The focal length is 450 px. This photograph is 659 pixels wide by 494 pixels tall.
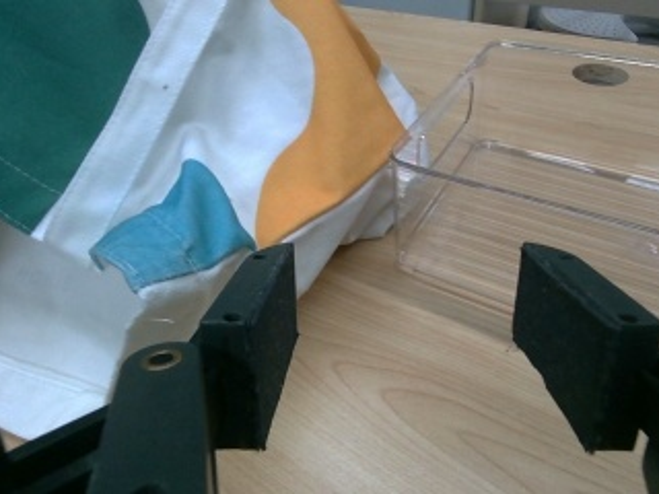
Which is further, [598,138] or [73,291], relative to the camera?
[598,138]

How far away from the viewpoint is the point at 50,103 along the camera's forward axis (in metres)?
0.232

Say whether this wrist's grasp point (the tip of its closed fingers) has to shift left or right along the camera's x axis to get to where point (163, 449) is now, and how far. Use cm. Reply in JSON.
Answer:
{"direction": "left", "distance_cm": 3.7}

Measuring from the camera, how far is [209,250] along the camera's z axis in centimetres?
16.9

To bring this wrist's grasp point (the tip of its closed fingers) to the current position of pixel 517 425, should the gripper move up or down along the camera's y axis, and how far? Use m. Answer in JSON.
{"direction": "down", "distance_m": 0.072}

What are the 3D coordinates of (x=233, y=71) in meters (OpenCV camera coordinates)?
(-0.050, -0.094, 0.244)

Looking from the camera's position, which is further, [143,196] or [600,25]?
[600,25]

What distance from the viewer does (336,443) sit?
0.196m

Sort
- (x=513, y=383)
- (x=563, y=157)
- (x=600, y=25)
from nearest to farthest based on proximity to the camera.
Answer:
1. (x=513, y=383)
2. (x=563, y=157)
3. (x=600, y=25)

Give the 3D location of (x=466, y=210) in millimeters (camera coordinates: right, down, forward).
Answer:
(91, -24, 290)

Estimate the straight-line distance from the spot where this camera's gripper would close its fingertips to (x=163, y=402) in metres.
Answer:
0.067

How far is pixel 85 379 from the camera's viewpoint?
0.771 feet

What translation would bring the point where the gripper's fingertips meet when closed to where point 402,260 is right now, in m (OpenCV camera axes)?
(0.025, 0.002, 0.152)

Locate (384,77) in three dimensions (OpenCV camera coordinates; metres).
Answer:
(0.036, -0.111, 0.290)

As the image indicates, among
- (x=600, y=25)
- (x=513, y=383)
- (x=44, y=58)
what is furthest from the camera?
(x=600, y=25)

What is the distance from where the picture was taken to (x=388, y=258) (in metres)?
0.272

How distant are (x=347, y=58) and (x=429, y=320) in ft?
0.463

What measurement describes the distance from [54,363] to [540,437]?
0.243 meters

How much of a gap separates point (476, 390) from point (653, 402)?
0.148m

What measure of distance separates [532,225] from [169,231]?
0.701 ft

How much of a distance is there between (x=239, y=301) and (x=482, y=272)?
20.1 cm

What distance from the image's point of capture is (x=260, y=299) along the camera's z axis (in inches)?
3.16

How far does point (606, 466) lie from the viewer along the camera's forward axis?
0.564 feet

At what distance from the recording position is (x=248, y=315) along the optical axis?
74 millimetres

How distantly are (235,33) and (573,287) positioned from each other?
0.219 m

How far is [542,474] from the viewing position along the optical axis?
17.4 centimetres

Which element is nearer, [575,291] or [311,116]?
[575,291]
